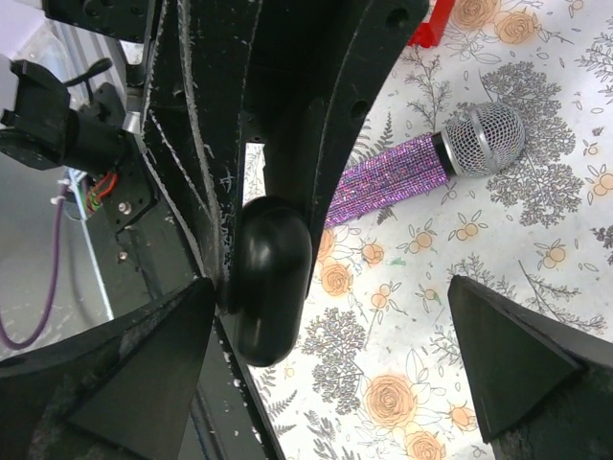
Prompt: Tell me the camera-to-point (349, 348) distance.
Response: Somewhere near 33.9 cm.

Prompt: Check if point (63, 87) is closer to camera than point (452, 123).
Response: No

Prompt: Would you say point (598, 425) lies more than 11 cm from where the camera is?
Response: No

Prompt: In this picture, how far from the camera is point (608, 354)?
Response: I'd say 7.4 cm.

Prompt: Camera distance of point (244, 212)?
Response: Estimated at 14.6 cm.

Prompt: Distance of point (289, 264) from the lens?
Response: 14.2 cm.

